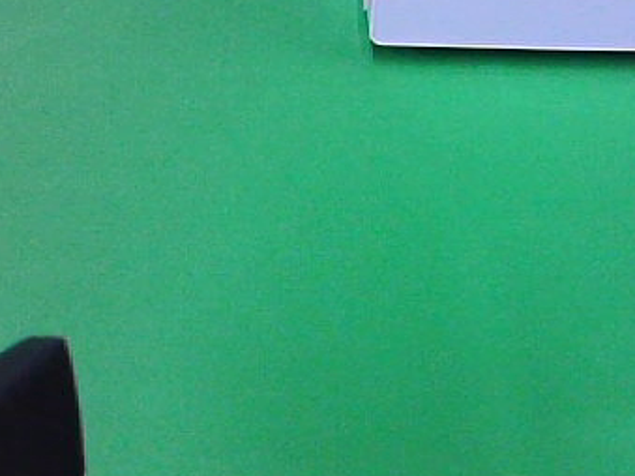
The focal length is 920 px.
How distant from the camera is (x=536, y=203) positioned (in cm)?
44.9

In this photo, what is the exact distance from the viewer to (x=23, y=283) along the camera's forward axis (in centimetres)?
42.6

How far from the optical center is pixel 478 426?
38.0cm

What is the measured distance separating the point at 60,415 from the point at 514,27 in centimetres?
41.4

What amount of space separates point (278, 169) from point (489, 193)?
0.106 metres

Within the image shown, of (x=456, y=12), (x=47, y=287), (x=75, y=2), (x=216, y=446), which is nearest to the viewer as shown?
(x=216, y=446)

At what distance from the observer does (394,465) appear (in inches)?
14.59

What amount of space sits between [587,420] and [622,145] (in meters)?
0.161

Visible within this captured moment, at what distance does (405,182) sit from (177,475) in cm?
17.5

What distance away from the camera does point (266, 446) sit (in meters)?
0.377

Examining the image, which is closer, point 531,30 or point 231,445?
point 231,445

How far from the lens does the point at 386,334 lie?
406mm

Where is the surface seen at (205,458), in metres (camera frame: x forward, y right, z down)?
(0.375, -0.043, 0.085)

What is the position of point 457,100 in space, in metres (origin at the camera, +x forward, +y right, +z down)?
(0.494, 0.076, -0.075)

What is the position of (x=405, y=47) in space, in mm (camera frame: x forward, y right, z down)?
(519, 50, -108)

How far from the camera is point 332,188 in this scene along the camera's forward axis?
457mm

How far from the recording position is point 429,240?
436mm

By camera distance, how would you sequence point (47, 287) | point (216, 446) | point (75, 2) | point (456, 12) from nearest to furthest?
point (216, 446) → point (47, 287) → point (456, 12) → point (75, 2)

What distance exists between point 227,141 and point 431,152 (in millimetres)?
105

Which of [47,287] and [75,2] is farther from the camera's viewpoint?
[75,2]

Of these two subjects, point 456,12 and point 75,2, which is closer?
point 456,12

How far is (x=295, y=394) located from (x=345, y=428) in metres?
0.026

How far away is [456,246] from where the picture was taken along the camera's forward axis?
43.4cm
